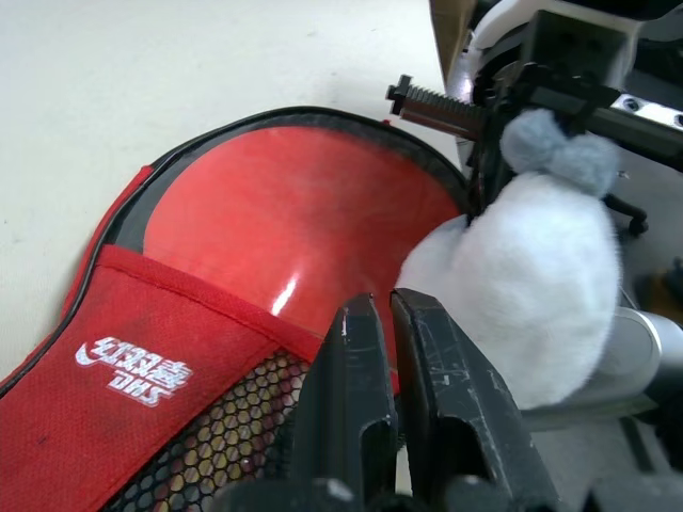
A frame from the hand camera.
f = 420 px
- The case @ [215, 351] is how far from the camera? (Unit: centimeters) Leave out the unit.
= 13.7
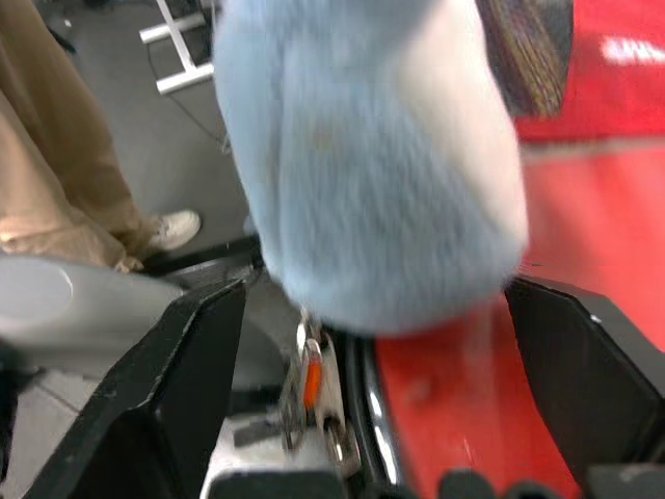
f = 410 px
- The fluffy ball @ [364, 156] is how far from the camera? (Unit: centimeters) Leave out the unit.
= 6.9
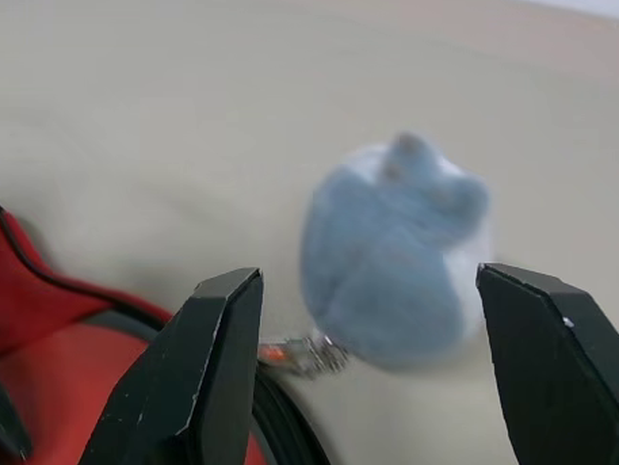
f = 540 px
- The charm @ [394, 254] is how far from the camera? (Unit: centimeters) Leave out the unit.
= 17.1
